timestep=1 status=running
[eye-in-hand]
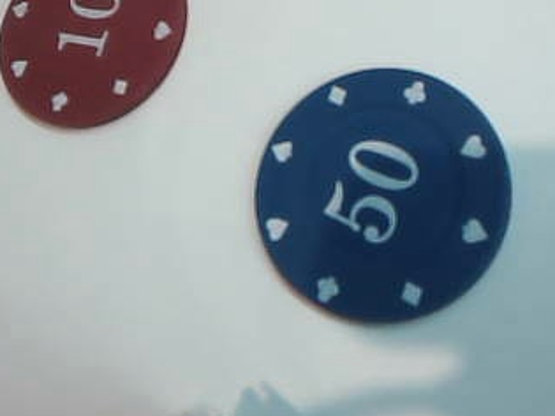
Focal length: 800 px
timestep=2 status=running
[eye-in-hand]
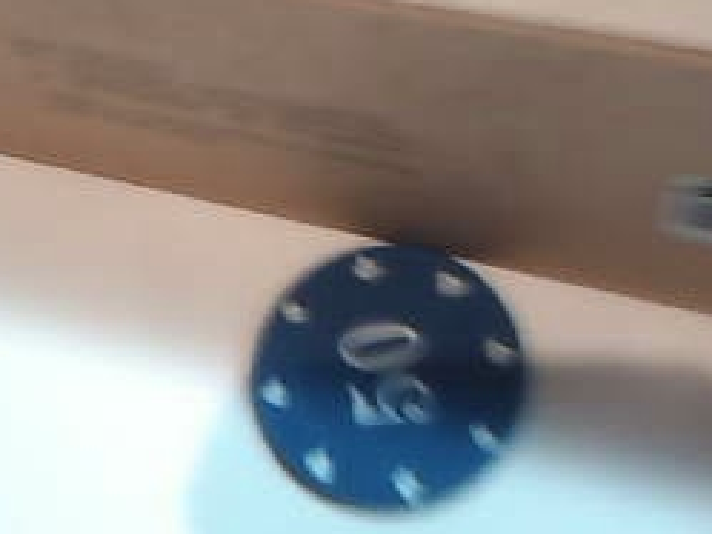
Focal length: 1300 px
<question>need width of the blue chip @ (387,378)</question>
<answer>Roughly 3.9 cm.</answer>
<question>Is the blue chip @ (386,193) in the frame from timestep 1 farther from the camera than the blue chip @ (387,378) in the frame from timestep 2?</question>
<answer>No.</answer>
